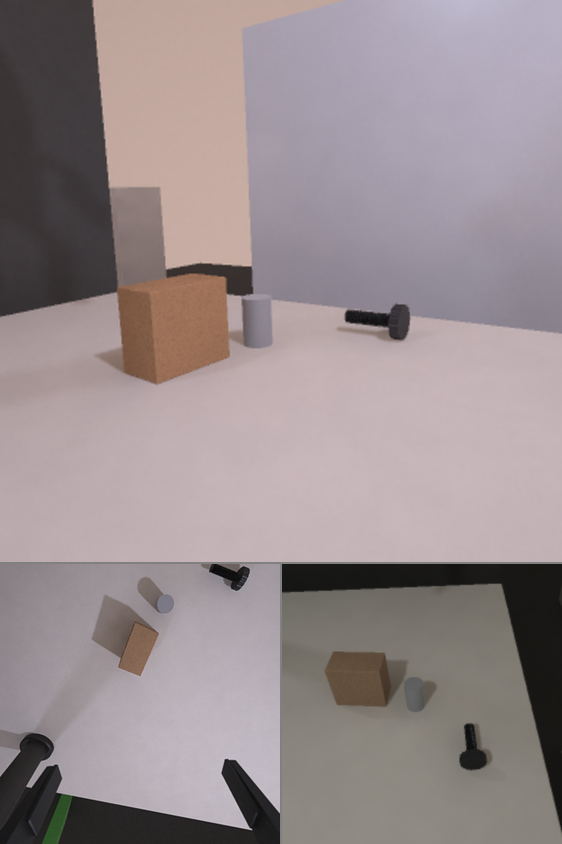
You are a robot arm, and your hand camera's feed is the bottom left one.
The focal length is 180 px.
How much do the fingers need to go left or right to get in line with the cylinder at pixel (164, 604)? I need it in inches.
2.0 right
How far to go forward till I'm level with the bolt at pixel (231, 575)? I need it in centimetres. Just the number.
32.7
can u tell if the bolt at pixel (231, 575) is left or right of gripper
right
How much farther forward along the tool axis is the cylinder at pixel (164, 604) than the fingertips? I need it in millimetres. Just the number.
299
